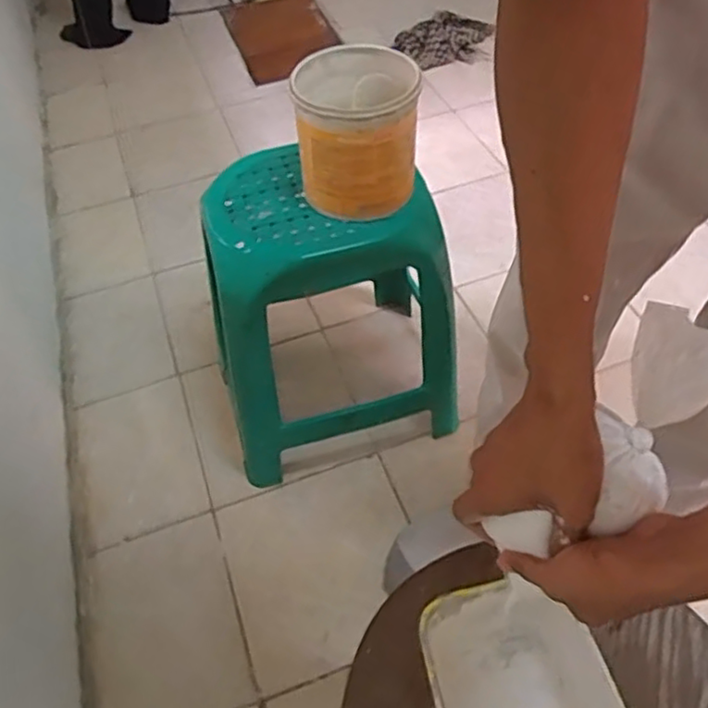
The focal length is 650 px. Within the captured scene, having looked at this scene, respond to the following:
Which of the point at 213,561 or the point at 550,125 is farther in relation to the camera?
the point at 213,561

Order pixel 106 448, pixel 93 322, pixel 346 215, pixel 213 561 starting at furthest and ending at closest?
pixel 93 322 → pixel 106 448 → pixel 213 561 → pixel 346 215

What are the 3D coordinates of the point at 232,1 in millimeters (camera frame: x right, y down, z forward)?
(-461, -1343, 2381)

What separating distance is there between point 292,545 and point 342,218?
0.570 meters

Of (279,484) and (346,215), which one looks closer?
(346,215)

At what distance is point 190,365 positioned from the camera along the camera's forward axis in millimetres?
1334

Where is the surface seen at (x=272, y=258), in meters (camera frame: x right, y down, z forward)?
(-0.106, -0.124, 0.837)

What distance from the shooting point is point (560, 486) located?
0.412 metres

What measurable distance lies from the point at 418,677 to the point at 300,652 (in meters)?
0.503

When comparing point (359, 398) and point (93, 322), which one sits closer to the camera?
point (359, 398)

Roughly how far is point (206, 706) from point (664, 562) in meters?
0.797

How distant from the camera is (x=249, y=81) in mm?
2032

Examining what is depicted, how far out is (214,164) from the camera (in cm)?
184.2

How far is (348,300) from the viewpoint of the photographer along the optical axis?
138.9 cm

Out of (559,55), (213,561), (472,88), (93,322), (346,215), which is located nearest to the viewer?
(559,55)

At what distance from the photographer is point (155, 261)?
1.540 meters

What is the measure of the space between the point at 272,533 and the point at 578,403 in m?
0.799

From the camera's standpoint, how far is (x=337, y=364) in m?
1.320

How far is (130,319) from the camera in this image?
1.431 metres

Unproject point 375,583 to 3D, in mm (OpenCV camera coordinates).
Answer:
(32, 356, 1050)

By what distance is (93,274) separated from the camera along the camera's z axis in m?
1.534

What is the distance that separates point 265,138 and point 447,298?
3.845 feet

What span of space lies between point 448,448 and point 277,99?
1282 millimetres
